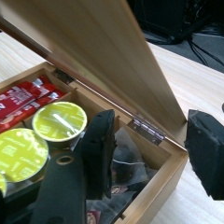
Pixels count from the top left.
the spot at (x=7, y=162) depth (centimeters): 18.9
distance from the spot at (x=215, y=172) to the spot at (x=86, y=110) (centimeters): 19.4
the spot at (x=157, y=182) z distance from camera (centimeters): 16.2
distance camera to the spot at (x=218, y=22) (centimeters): 192.1
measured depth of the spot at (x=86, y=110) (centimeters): 24.9
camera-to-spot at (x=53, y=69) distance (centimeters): 28.1
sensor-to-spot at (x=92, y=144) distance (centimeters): 7.1
